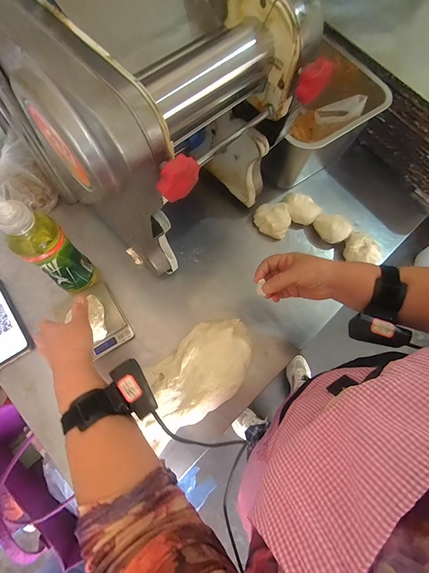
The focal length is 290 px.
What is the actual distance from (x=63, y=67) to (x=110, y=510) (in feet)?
1.29

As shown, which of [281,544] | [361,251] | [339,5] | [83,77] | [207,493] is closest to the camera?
[281,544]

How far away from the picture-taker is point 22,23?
0.26m

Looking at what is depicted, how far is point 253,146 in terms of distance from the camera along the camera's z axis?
47.4 cm

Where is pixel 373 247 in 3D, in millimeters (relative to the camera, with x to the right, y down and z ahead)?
(320, -78, 579)

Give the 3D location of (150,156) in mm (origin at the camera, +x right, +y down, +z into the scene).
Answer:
(-59, -120, 266)

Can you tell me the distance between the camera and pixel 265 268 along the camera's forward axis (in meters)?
0.45

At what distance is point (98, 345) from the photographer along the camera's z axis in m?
0.50

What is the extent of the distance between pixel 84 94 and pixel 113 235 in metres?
0.36

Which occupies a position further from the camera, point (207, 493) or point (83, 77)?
point (207, 493)

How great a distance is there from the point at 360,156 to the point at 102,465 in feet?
2.69

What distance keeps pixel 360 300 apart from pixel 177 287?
0.33 m

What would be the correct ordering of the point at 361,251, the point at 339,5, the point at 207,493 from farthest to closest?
the point at 207,493 → the point at 339,5 → the point at 361,251

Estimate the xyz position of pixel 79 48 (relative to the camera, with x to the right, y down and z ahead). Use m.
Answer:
(-0.119, -0.209, 0.253)

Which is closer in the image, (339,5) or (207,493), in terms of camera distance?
(339,5)

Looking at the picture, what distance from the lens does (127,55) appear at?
1.286 ft

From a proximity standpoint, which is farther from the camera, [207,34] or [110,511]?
[207,34]

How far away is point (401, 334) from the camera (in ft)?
1.23

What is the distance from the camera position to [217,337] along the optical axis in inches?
18.86

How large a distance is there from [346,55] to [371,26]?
0.684ft

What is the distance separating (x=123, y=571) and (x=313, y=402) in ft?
0.90

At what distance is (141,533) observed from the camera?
251 mm

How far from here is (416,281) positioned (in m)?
0.36
